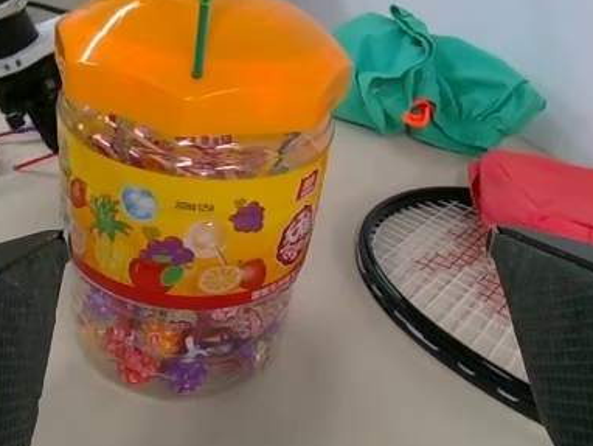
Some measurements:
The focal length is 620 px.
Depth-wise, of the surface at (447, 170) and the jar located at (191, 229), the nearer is the jar located at (191, 229).
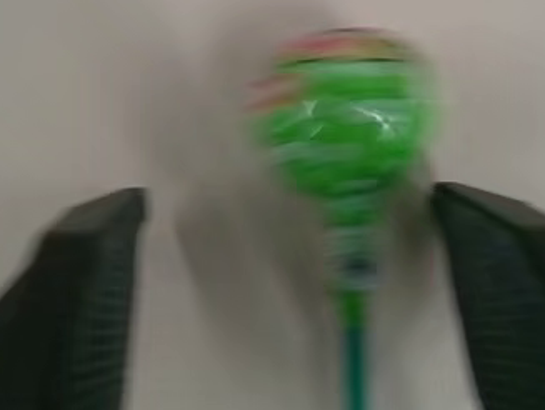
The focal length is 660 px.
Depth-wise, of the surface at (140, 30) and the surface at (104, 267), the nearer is the surface at (104, 267).
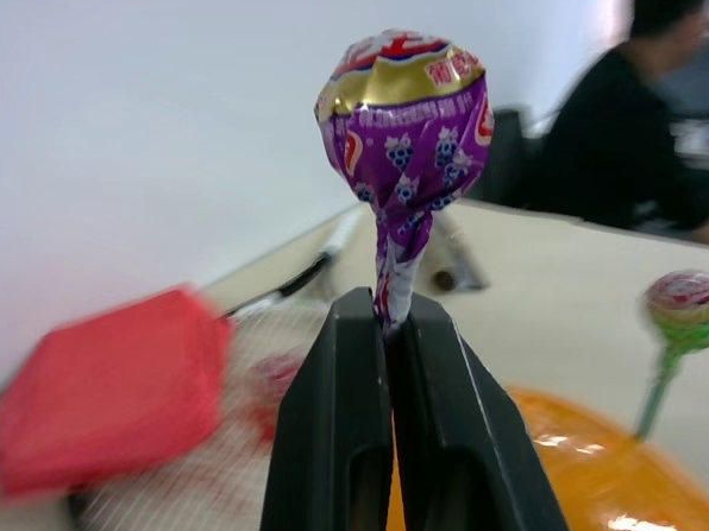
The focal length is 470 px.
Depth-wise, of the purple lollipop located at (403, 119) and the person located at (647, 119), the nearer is the purple lollipop.
